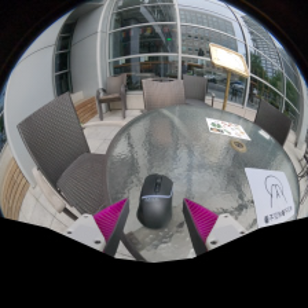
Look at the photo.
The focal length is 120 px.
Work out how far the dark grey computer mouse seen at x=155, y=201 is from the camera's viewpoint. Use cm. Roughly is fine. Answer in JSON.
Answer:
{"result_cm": 19}
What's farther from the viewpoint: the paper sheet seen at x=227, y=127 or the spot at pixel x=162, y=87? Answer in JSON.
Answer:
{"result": "spot at pixel x=162, y=87"}
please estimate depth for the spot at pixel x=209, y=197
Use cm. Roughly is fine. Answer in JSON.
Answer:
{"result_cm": 23}
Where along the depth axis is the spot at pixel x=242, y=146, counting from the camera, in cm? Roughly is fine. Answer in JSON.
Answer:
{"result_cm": 37}
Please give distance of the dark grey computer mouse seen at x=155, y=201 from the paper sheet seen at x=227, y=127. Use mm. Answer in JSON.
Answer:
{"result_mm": 504}
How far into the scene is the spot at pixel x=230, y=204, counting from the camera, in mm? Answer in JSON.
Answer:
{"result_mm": 208}
